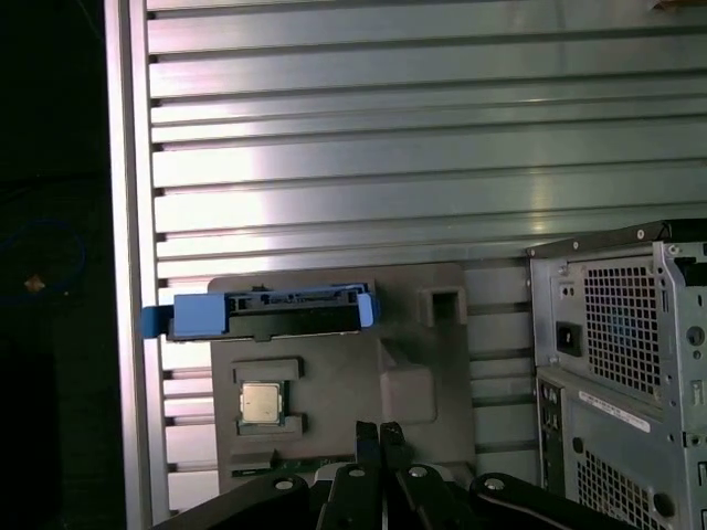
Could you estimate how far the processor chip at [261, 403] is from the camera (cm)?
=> I'd estimate 35.4cm.
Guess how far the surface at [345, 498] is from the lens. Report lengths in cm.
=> Close to 9.8cm.
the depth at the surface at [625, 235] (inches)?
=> Close to 9.4in.
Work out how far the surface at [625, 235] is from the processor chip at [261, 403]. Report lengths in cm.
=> Roughly 28.3cm in a straight line.
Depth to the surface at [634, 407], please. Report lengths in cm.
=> The depth is 24.3cm.
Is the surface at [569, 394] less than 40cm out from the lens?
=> yes
